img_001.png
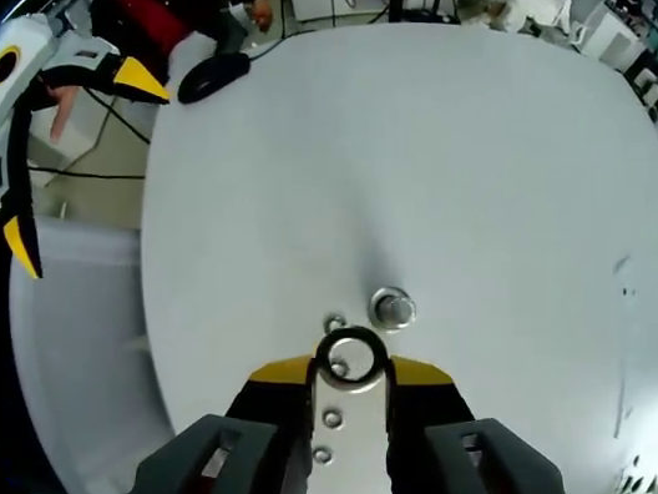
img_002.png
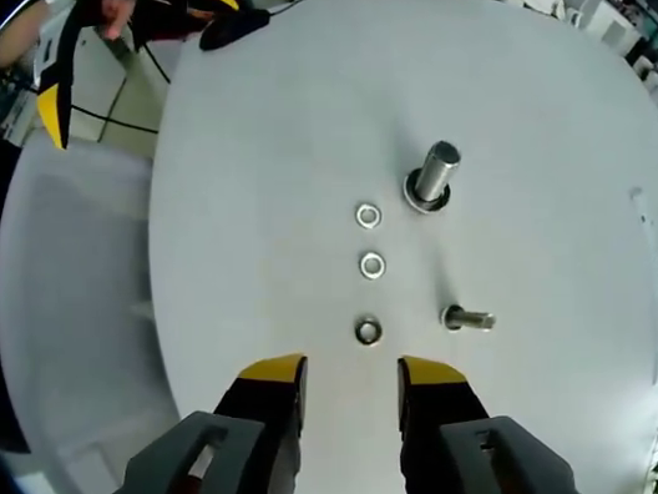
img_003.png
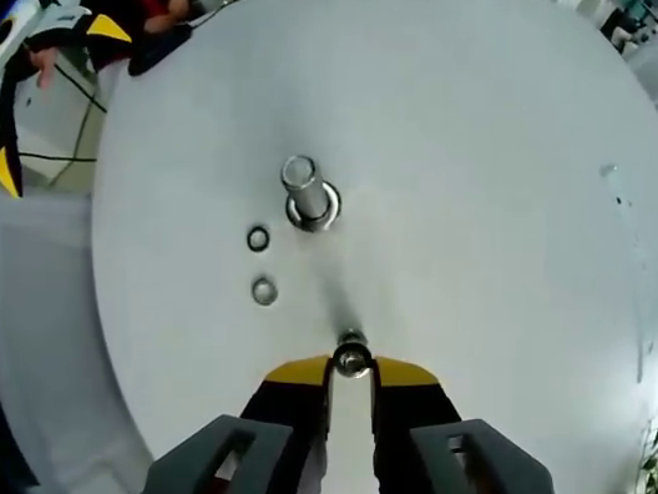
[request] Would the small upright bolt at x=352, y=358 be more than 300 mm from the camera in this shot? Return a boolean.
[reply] False
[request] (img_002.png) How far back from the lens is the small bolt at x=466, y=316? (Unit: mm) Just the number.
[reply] 141
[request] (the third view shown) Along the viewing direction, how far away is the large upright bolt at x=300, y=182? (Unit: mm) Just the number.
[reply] 120
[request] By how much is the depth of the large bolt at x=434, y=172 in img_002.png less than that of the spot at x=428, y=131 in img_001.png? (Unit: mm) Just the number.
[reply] 103
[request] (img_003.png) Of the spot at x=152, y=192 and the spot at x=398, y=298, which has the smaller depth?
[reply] spot at x=398, y=298
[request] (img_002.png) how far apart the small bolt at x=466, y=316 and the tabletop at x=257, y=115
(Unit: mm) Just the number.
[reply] 247
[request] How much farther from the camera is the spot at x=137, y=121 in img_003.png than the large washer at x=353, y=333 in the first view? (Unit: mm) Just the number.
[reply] 100
